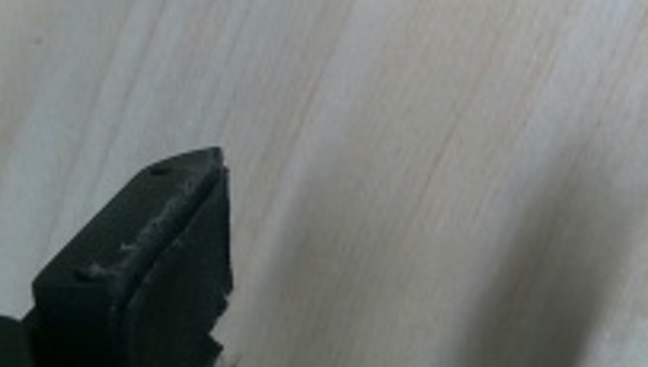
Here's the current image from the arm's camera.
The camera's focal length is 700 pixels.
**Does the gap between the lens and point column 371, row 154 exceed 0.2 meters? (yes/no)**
no

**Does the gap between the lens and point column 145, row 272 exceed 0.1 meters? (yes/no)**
no

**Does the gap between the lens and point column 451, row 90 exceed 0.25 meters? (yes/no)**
no

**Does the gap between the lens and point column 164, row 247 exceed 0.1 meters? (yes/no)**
no

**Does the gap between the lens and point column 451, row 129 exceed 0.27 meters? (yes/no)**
no

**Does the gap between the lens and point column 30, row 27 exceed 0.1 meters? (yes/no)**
yes

